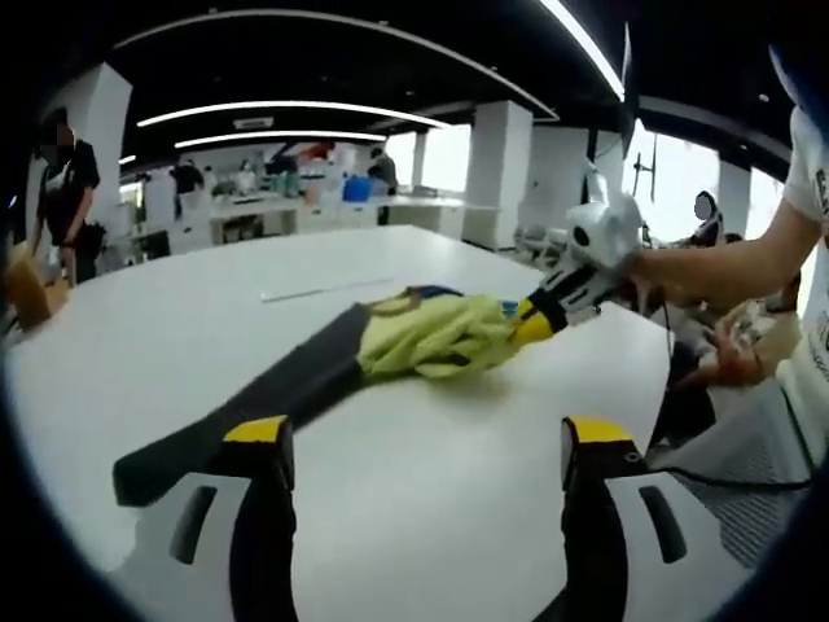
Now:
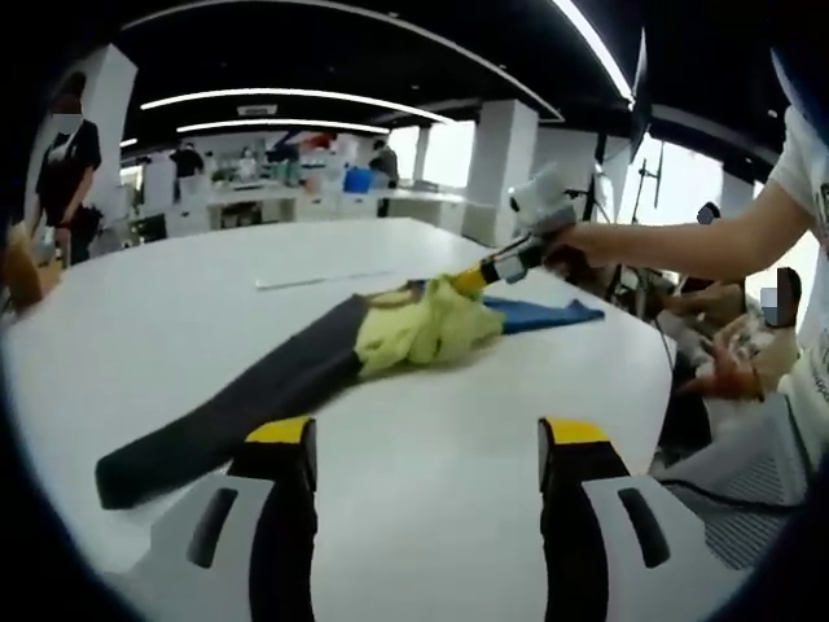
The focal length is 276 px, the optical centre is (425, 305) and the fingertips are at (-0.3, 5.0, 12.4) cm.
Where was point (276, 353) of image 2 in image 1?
[282, 362]
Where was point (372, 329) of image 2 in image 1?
[374, 337]
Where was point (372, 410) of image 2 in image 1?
[376, 413]
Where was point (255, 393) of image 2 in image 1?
[264, 400]
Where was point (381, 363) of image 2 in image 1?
[385, 370]
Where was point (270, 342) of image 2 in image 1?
[275, 353]
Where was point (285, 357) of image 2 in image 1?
[291, 366]
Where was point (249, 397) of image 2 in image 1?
[258, 404]
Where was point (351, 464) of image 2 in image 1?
[356, 464]
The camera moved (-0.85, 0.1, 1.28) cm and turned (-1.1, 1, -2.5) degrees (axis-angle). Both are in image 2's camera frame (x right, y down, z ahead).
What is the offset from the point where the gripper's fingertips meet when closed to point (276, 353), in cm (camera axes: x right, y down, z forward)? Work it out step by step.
In image 1: (282, 362)
Lens distortion: too large to triangulate
Estimated depth ≈ 28.7 cm
Right of the camera ≈ -17.6 cm
Down from the camera ≈ 5.6 cm
From the fingertips = (right, down, depth) - fingertips = (-17.6, 5.6, 28.7) - (-0.3, 5.0, 12.4) = (-17.3, 0.6, 16.3) cm
If I closed now, would that point be between the fingertips? no
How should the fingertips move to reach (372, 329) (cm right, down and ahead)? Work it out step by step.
In image 1: (374, 337)
Lens distortion: small
Corrected for the turn = (374, 337) rotated by (1.1, -1, 2.5) degrees = (368, 329)
Shift in x = 368 - 372 = -4 px, too small to triangulate
Estimated depth ≈ 36.7 cm
Right of the camera ≈ -7.2 cm
Down from the camera ≈ 3.3 cm
From the fingertips = (right, down, depth) - fingertips = (-7.2, 3.3, 36.7) - (-0.3, 5.0, 12.4) = (-6.9, -1.7, 24.3) cm
If I closed now, would that point be between the fingertips? no
